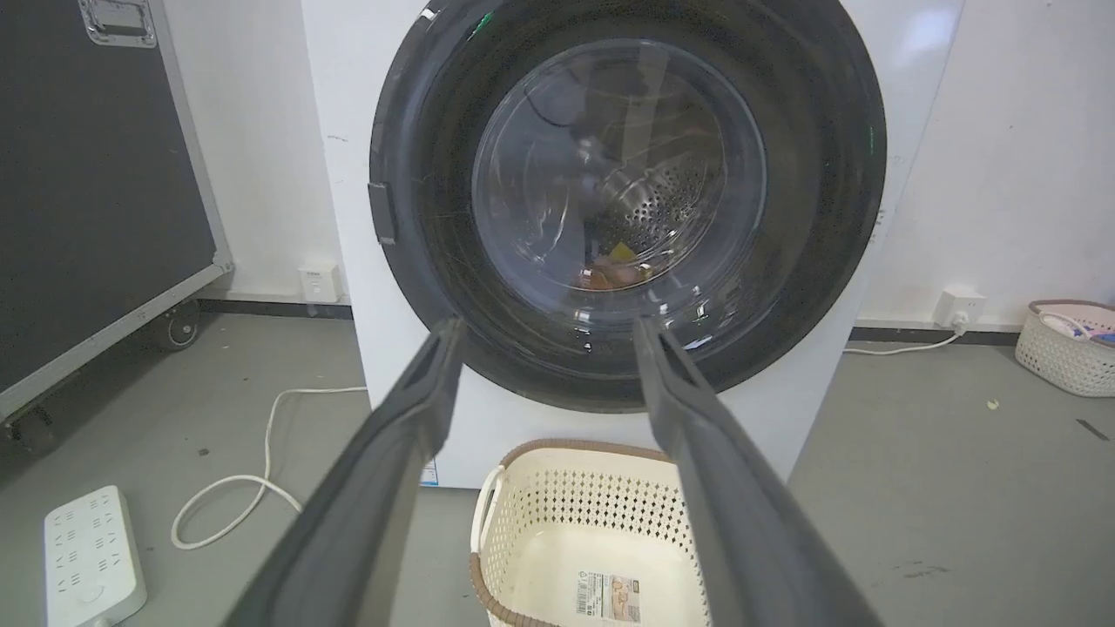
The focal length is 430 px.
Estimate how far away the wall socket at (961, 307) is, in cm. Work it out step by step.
Actual span ≈ 11.7 cm
Opposite edges: (935, 307), (983, 307)
Apparent span = 983 - 935 = 48 px
Depth = focal length · actual span / apparent span = 430 · 11.7 / 48 = 104.8 cm
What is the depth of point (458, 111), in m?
0.42
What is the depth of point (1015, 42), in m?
0.81
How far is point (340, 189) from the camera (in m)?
0.46
